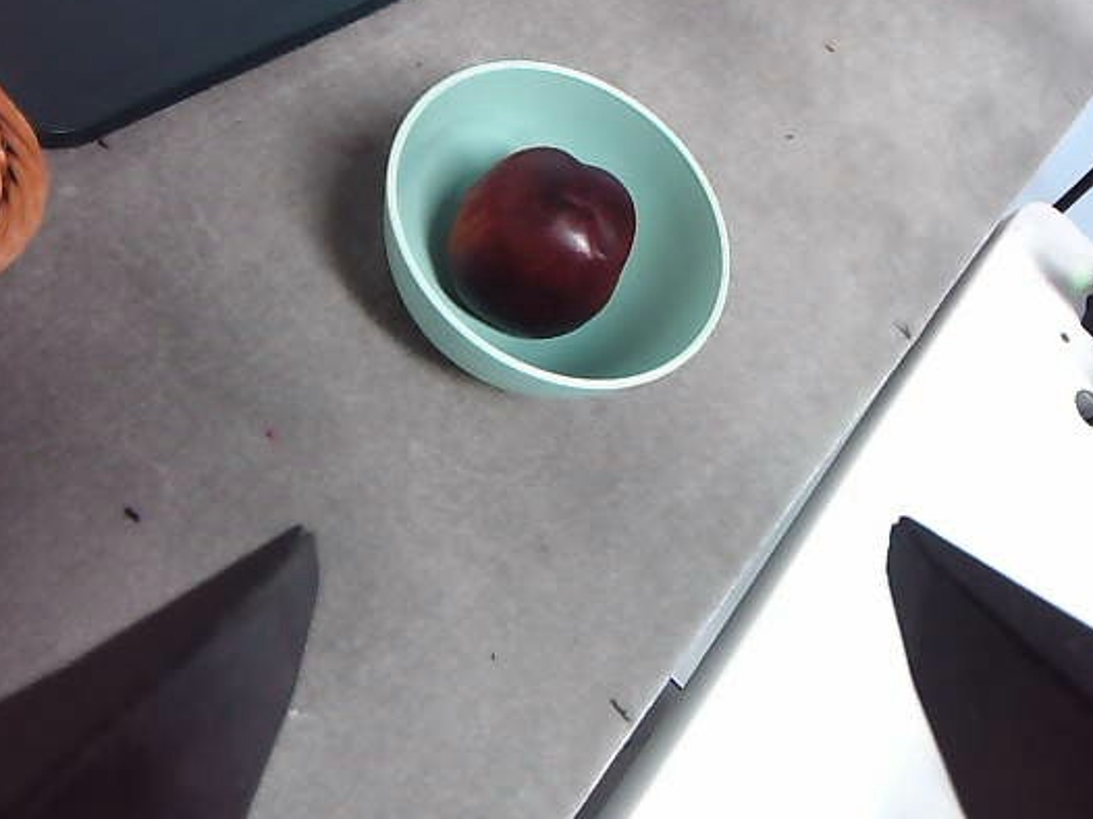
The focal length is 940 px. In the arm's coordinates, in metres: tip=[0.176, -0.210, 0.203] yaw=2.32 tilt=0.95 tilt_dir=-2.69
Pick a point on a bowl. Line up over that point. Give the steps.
Bowl: at (435, 175)
Going straight down, the gripper lands at: (365, 731)
Error right in the image ~ -0.003 m
Error up in the image ~ 0.177 m
Image right, in the arm's axes = (cos(yaw), sin(yaw)) = (cos(2.32), sin(2.32)) = (-0.681, 0.732)
Image up, in the arm's axes = (-sin(yaw), cos(yaw)) = (-0.732, -0.681)
Move = error right * image right + error up * image up = -0.003 * (-0.681, 0.732) + 0.177 * (-0.732, -0.681) = (-0.128, -0.123) m
New position = tip + move = (0.176, -0.210) + (-0.128, -0.123) = (0.048, -0.333) m
Length of the move = sqrt((-0.128)**2 + (-0.123)**2) = 0.178 m
Already lined up (within 0.02 m)? 0.178 >= 0.02, so no
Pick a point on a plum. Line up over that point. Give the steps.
Plum: at (541, 238)
Going straight down, the gripper lands at: (365, 731)
Error right in the image ~ 0.028 m
Error up in the image ~ 0.138 m
Image right, in the arm's axes = (cos(yaw), sin(yaw)) = (cos(2.32), sin(2.32)) = (-0.681, 0.732)
Image up, in the arm's axes = (-sin(yaw), cos(yaw)) = (-0.732, -0.681)
Move = error right * image right + error up * image up = 0.028 * (-0.681, 0.732) + 0.138 * (-0.732, -0.681) = (-0.120, -0.073) m
New position = tip + move = (0.176, -0.210) + (-0.120, -0.073) = (0.056, -0.283) m
Length of the move = sqrt((-0.120)**2 + (-0.073)**2) = 0.140 m
Already lined up (within 0.02 m)? 0.140 >= 0.02, so no
